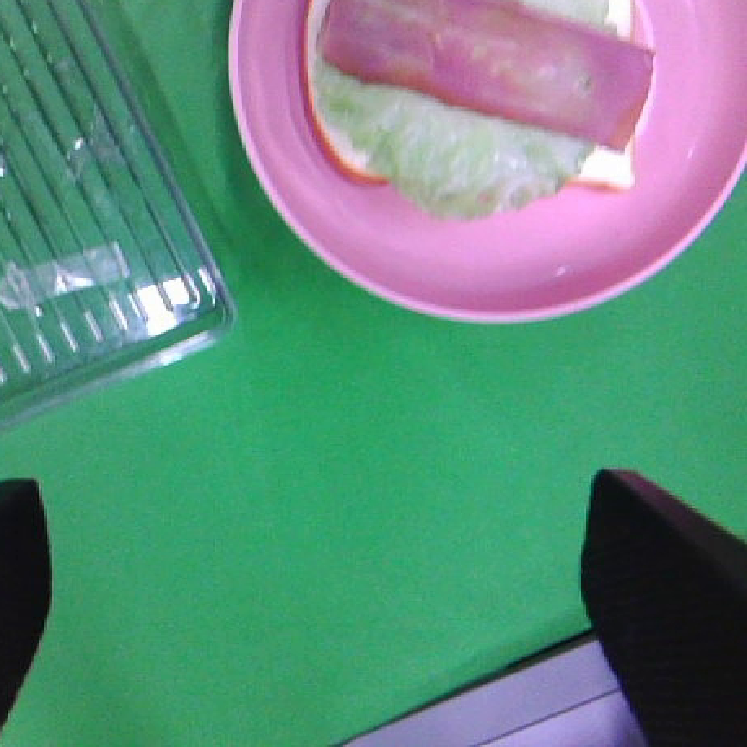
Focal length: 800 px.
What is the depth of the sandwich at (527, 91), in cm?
30.9
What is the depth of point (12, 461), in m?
0.349
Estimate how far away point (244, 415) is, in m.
0.353
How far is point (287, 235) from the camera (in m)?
0.344
